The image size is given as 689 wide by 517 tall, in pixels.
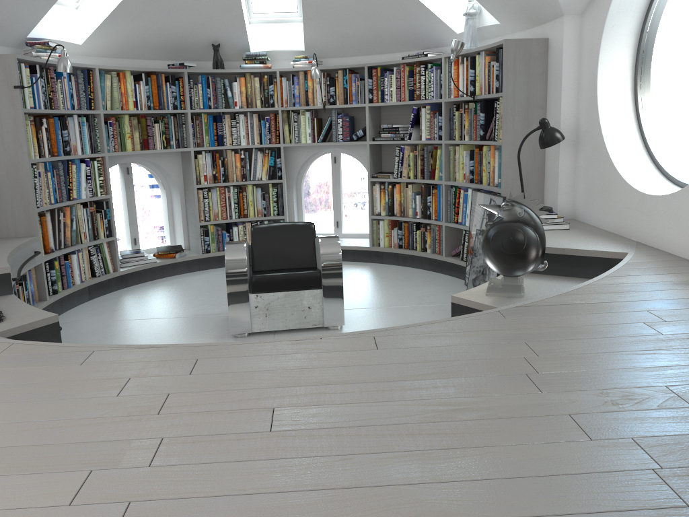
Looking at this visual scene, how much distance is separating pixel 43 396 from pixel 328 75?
16.6ft

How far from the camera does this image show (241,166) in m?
6.33

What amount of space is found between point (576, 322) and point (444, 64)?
3.68 metres

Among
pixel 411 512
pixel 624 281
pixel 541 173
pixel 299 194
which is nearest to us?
pixel 411 512

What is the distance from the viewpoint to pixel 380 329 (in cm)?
226

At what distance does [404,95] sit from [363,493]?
197 inches

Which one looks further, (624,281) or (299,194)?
(299,194)

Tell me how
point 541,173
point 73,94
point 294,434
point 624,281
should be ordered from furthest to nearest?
point 73,94
point 541,173
point 624,281
point 294,434

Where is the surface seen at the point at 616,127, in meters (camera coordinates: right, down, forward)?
(1.85, -0.77, 4.06)

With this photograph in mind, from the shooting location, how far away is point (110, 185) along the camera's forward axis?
547 centimetres

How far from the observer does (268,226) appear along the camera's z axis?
4.71 meters

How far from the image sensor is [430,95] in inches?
220

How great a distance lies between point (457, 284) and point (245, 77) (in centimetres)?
305

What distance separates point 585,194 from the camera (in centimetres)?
433

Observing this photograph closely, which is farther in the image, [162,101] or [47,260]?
[162,101]

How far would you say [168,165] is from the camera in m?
6.29

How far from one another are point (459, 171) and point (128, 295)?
325cm

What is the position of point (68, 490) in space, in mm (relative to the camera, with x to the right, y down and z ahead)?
(-603, 547, 1306)

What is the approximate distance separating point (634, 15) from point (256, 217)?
3.99 m

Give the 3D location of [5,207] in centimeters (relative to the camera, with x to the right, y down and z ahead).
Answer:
(-261, -26, 458)

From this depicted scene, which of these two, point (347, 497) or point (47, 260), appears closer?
point (347, 497)

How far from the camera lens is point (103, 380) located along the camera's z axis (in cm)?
188

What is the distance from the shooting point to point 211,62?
20.8ft
